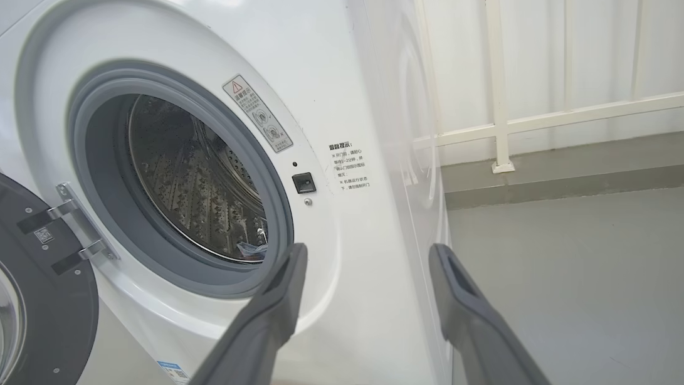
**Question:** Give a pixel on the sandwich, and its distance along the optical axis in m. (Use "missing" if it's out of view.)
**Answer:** missing

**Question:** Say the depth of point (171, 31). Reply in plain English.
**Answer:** Looking through the camera, point (171, 31) is about 0.292 metres away.

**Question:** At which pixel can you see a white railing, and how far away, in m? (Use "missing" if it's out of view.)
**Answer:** (584, 109), 0.838 metres

